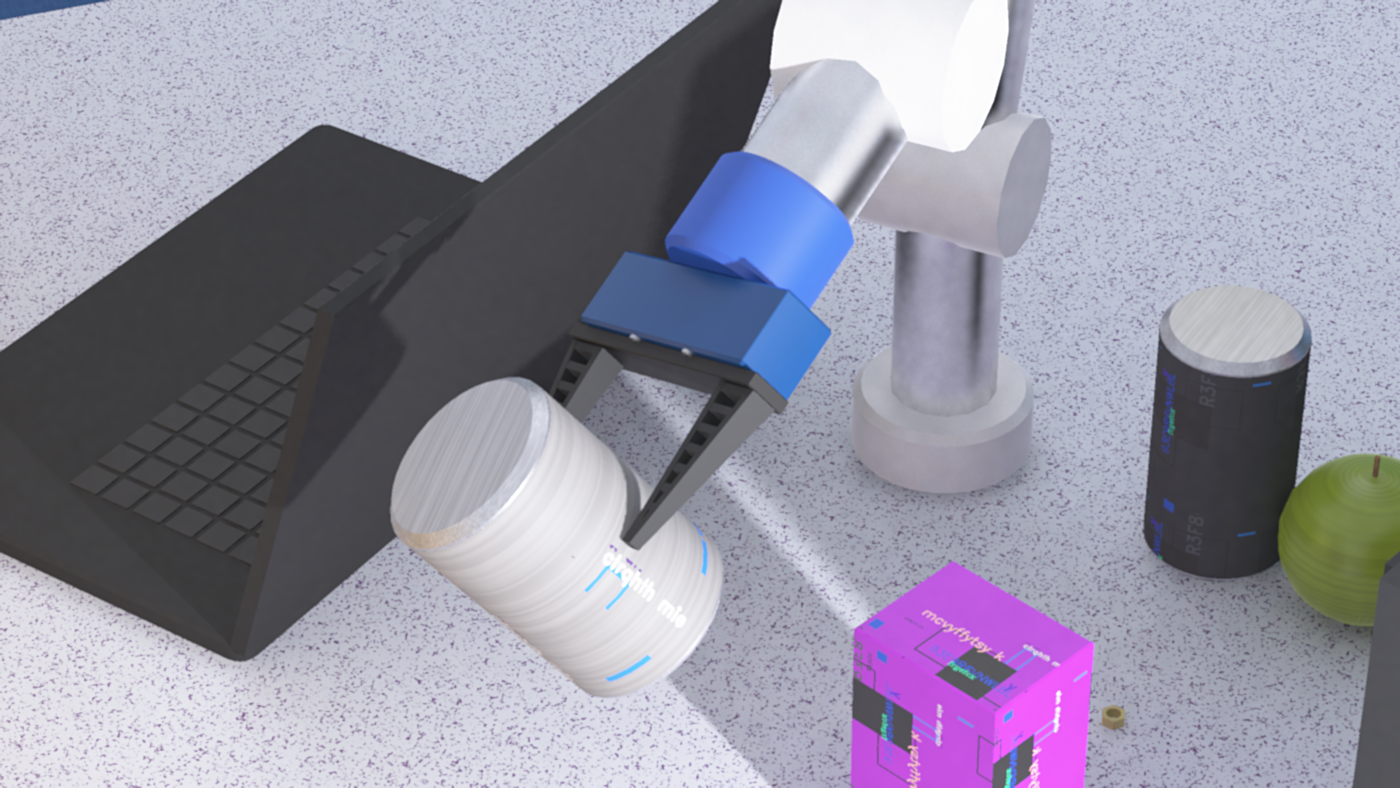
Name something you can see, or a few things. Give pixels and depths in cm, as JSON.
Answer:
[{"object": "can", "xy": [555, 538], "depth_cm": 130.2}, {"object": "laptop", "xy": [234, 299], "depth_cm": 181.7}]

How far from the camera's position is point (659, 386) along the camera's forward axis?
1.777 meters

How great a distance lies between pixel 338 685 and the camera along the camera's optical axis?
160.3cm

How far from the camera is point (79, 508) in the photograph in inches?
66.34

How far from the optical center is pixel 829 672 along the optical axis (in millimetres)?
1608

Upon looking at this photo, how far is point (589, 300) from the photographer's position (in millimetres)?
1719

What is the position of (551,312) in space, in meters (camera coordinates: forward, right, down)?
(1.681, -0.068, -0.037)

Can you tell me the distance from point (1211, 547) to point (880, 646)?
266 millimetres

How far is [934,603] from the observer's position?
1.444 m

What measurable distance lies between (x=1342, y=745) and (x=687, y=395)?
14.82 inches

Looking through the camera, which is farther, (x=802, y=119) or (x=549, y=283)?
(x=549, y=283)

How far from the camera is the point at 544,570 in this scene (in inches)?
51.44

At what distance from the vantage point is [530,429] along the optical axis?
1.298 m

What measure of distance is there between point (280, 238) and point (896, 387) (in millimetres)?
348

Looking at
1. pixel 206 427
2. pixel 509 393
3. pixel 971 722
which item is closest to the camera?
pixel 509 393

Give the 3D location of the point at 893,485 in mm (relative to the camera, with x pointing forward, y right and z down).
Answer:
(1713, 90, 43)

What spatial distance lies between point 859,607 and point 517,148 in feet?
1.359

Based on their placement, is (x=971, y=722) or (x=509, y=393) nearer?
(x=509, y=393)
